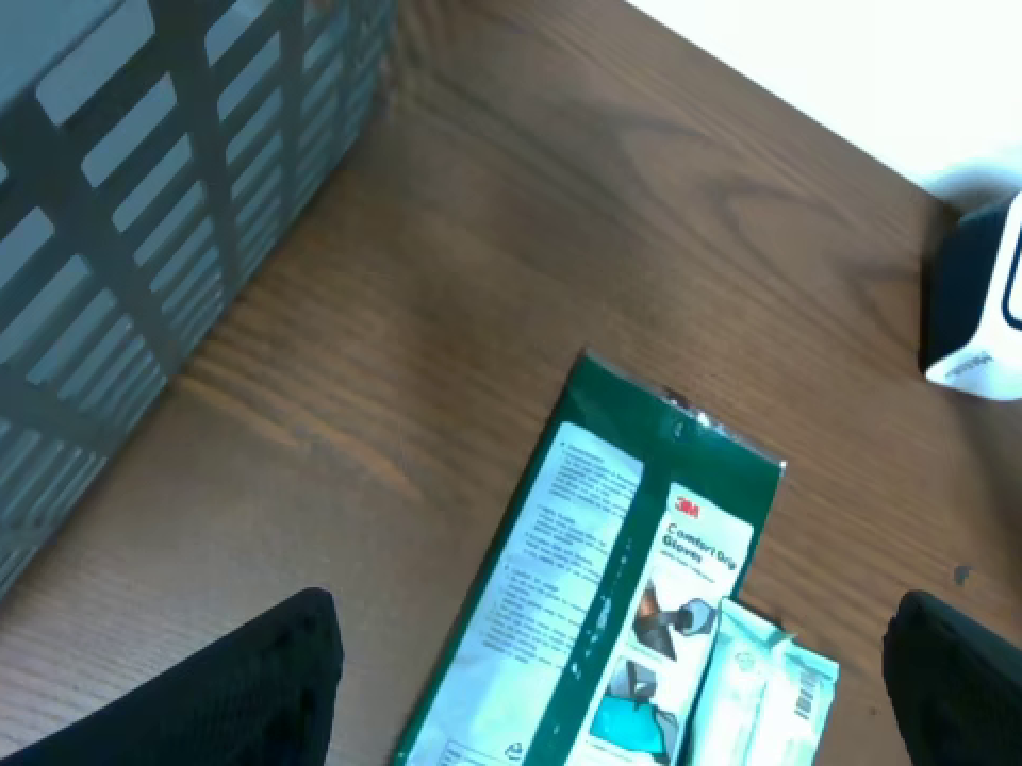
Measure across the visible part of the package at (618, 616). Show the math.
True size ≈ 13.0 cm
Edges: (485, 555), (706, 657)
Apparent size = √((706 - 485)² + (657 - 555)²) = 243 px
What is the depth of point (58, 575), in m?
0.29
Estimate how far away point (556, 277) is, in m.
0.40
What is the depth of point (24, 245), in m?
0.12
